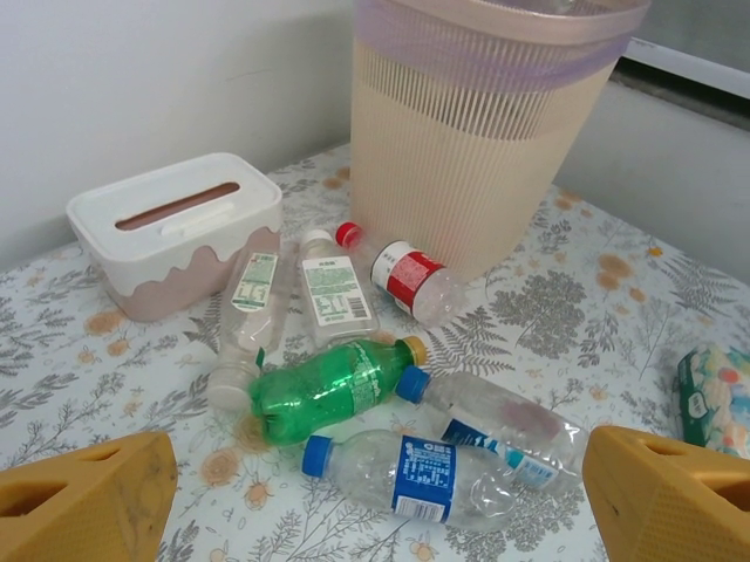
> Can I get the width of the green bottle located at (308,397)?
2 inches.
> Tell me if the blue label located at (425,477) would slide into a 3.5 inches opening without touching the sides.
Yes.
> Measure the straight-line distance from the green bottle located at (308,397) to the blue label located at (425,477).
4 inches.
